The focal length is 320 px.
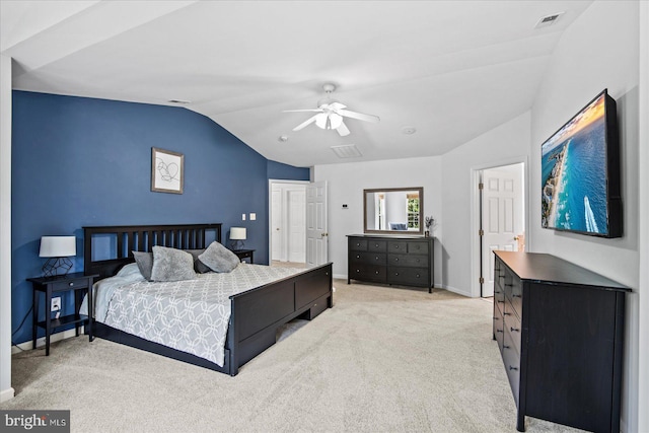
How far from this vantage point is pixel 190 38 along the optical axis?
7.49 feet

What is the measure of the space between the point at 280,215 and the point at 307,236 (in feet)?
6.29

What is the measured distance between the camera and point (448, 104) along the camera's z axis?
393 cm

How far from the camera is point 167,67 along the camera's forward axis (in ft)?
9.07

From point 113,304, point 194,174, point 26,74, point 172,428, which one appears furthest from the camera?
point 194,174

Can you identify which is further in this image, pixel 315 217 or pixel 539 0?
pixel 315 217

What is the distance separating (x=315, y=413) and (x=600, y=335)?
169 centimetres

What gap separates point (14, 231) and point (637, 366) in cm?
457

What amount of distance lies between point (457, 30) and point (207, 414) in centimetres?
316

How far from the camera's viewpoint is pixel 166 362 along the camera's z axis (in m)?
2.76

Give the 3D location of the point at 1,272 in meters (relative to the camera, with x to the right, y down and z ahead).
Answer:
(-2.21, 0.38, 2.19)

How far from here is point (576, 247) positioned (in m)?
2.40

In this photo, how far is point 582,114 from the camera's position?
2.10 m

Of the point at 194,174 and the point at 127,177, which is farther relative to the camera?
the point at 194,174

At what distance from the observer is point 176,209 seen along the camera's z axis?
4.40 meters

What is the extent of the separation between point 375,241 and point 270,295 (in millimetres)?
2969

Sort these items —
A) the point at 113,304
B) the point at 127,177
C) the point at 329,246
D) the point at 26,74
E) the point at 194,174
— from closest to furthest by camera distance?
1. the point at 26,74
2. the point at 113,304
3. the point at 127,177
4. the point at 194,174
5. the point at 329,246

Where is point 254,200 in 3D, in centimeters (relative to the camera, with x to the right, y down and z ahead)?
(-129, -30, 586)

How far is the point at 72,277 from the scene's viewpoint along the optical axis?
3.09 meters

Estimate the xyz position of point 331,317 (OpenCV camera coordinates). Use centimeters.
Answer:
(8, 125, 395)

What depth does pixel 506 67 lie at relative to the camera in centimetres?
309

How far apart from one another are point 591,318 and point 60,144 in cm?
457
